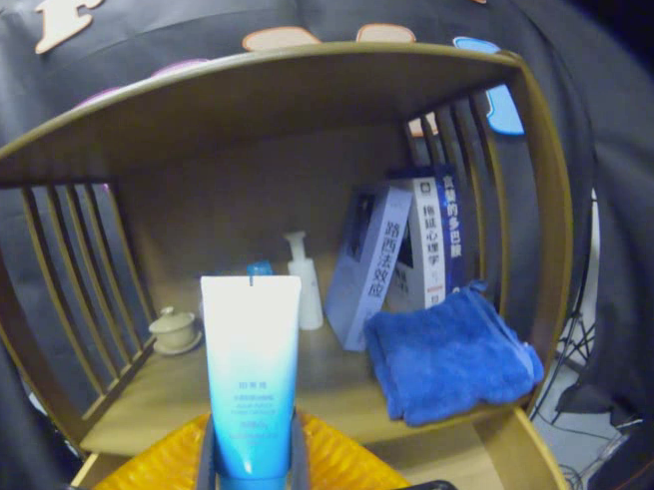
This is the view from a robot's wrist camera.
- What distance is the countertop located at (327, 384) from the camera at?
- That's 35.3 cm.
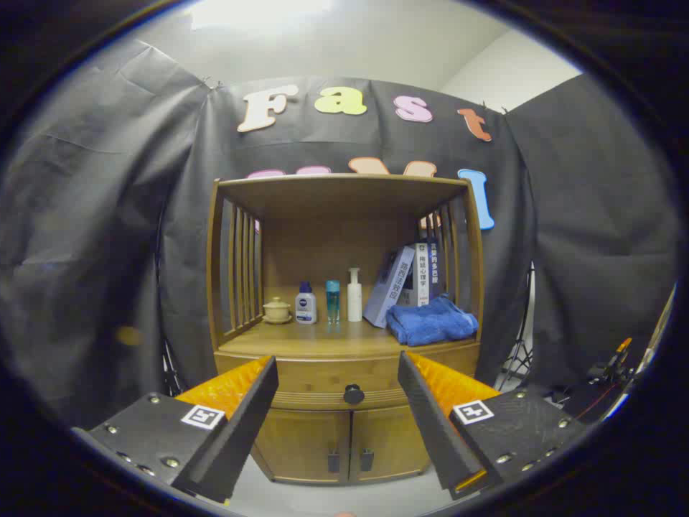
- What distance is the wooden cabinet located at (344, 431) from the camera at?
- That's 39.0 cm.
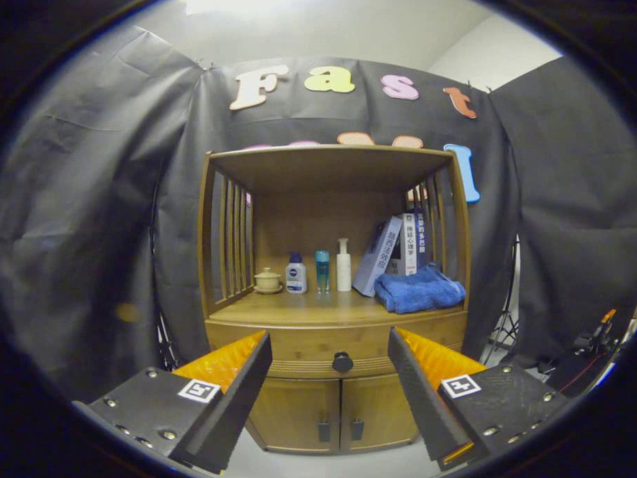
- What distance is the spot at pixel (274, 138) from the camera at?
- That's 80.1 cm.
